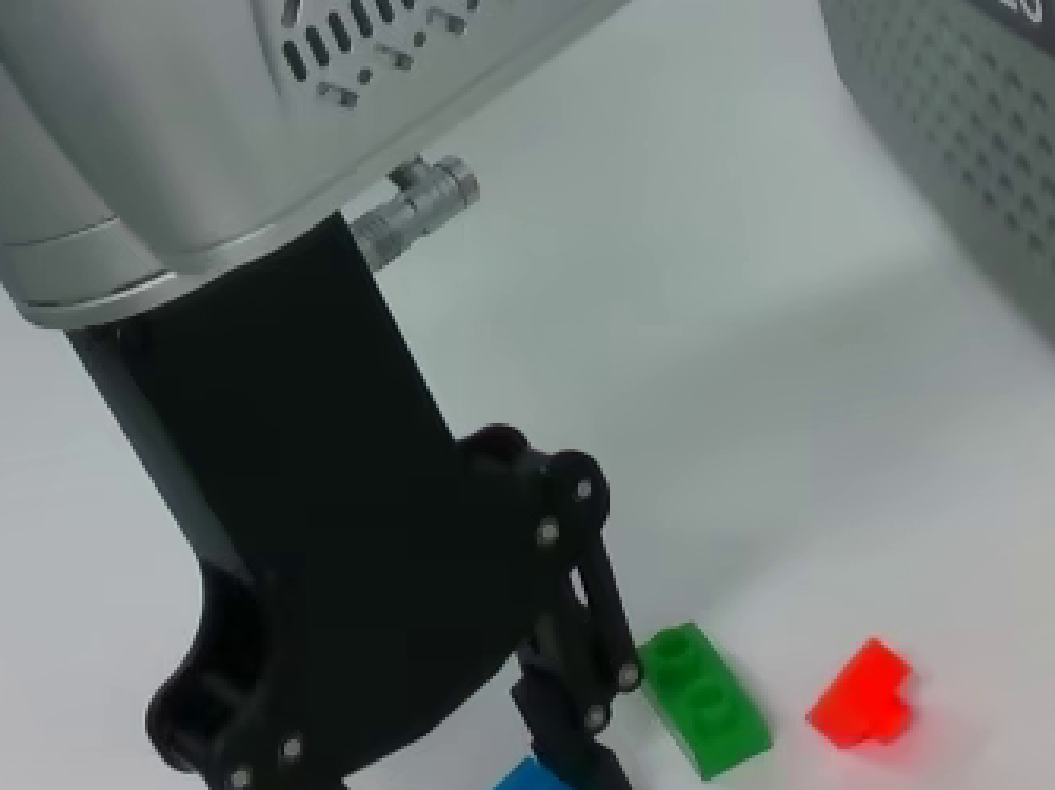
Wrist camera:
- the red block at (867, 696) est. width: 15 millimetres
- the red block at (867, 696) ↔ the green block at (709, 703) distance: 31 millimetres
- depth at the red block at (867, 696): 362 millimetres
